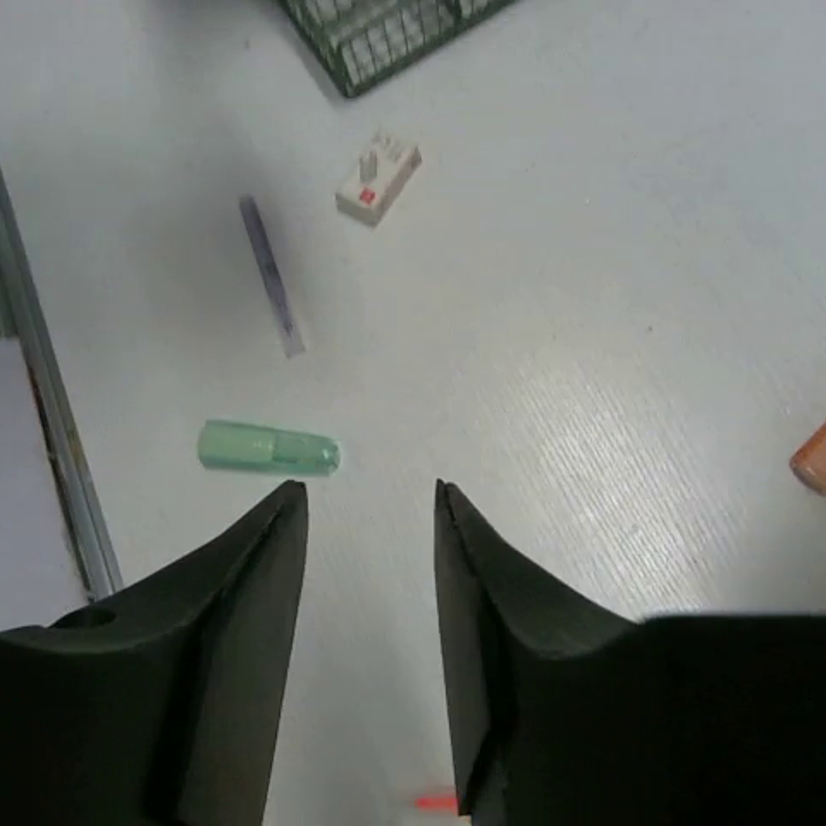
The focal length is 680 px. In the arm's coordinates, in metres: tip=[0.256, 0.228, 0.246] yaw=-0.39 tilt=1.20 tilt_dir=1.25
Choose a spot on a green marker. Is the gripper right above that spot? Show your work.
Green marker: pixel (231, 446)
Going straight down, the gripper lands at: (456, 580)
Gap right in the image ≈ -0.131 m
Gap up in the image ≈ 0.077 m
Image right, in the arm's axes = (cos(yaw), sin(yaw)) = (cos(-0.39), sin(-0.39)) = (0.925, -0.380)
Image up, in the arm's axes = (-sin(yaw), cos(yaw)) = (0.380, 0.925)
Move = gap right × image right + gap up × image up = -0.131 × (0.925, -0.380) + 0.077 × (0.380, 0.925) = (-0.092, 0.121) m
Goal = tip + move = (0.256, 0.228) + (-0.092, 0.121) = (0.164, 0.349) m
Length of the move = √((-0.092)² + 0.121²) = 0.152 m
Lined up (within 0.02 m)? 0.152 ≥ 0.02, so no
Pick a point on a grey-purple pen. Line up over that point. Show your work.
Grey-purple pen: pixel (253, 224)
Going straight down, the gripper lands at: (456, 580)
Gap right in the image ≈ -0.130 m
Gap up in the image ≈ 0.230 m
Image right, in the arm's axes = (cos(yaw), sin(yaw)) = (cos(-0.39), sin(-0.39)) = (0.925, -0.380)
Image up, in the arm's axes = (-sin(yaw), cos(yaw)) = (0.380, 0.925)
Move = gap right × image right + gap up × image up = -0.130 × (0.925, -0.380) + 0.230 × (0.380, 0.925) = (-0.033, 0.262) m
Goal = tip + move = (0.256, 0.228) + (-0.033, 0.262) = (0.223, 0.490) m
Length of the move = √((-0.033)² + 0.262²) = 0.264 m
Lined up to begin with (within 0.02 m)? 0.264 ≥ 0.02, so no
